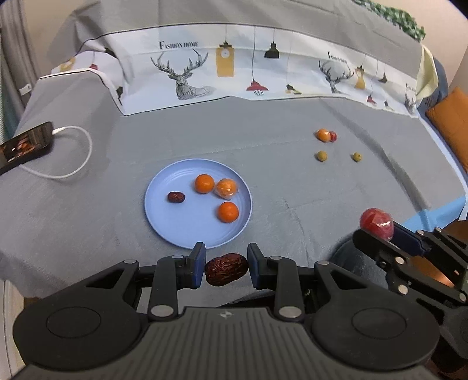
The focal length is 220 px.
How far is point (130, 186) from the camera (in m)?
0.40
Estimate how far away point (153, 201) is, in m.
0.38
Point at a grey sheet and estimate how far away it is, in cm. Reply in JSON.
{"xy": [65, 230], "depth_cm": 23.5}
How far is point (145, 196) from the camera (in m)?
0.37
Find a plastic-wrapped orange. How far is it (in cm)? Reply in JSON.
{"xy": [226, 188], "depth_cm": 40.3}
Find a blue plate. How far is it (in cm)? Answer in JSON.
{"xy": [189, 222], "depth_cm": 38.2}
